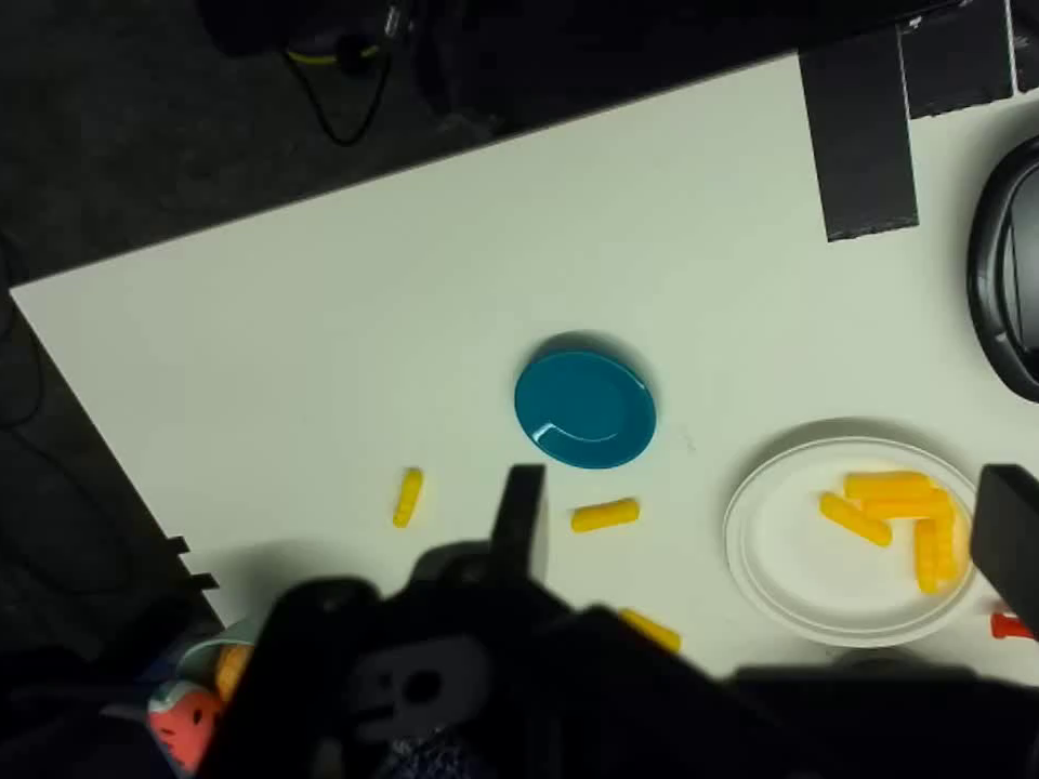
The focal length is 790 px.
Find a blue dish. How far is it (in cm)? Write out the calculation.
Position in the image: (583, 406)
Endpoints: (515, 407), (656, 407)
Size in pixels = 656 - 515 = 141 px
True size: about 10.0 cm
Depth = focal length * true size / size in pixels = 790 * 10.0 / 141 = 56.0 cm
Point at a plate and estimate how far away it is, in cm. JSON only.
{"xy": [802, 573], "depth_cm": 58.1}
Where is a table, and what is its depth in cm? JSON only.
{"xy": [266, 325], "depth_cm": 58.1}
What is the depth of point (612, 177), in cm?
47.7
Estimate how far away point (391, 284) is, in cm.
54.3
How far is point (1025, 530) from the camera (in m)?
0.14
